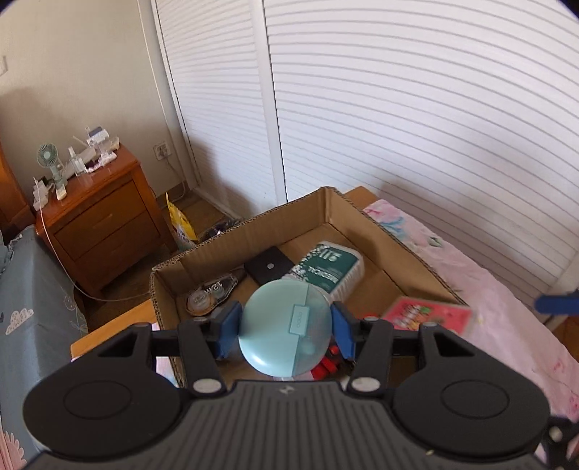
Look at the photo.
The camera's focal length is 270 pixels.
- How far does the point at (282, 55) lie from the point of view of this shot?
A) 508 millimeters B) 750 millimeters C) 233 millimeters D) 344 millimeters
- A) 508 millimeters
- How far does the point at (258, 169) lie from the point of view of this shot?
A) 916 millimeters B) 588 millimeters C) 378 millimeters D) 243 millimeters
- A) 916 millimeters
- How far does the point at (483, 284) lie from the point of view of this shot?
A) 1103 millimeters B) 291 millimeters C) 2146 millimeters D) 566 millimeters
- B) 291 millimeters
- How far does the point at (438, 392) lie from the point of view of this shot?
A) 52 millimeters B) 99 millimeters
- A) 52 millimeters
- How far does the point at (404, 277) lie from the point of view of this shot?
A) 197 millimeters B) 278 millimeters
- B) 278 millimeters
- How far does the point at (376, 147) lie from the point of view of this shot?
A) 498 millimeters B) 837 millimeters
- A) 498 millimeters
